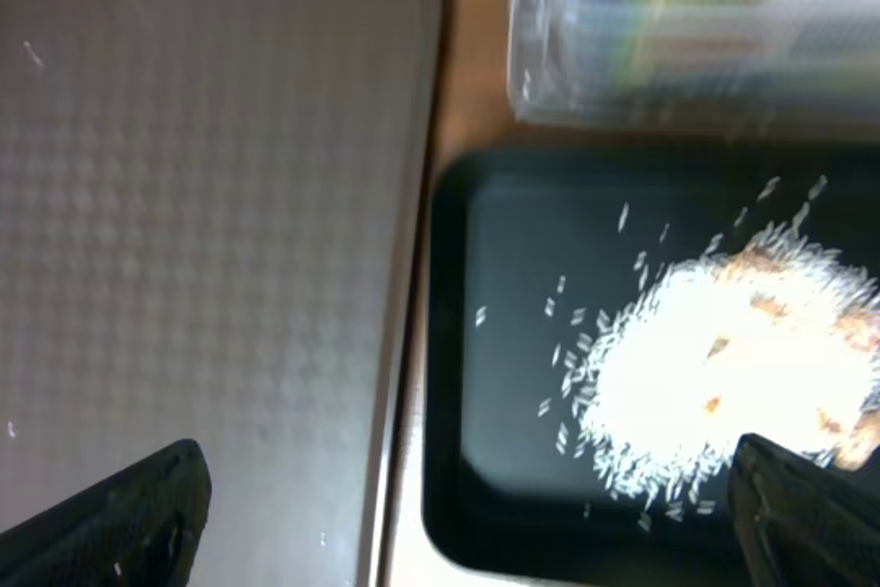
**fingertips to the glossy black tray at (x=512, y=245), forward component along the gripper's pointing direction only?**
Roughly 176mm.

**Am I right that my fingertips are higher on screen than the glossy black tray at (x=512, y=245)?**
No.

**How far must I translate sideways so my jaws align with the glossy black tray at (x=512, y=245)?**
Right 26mm.

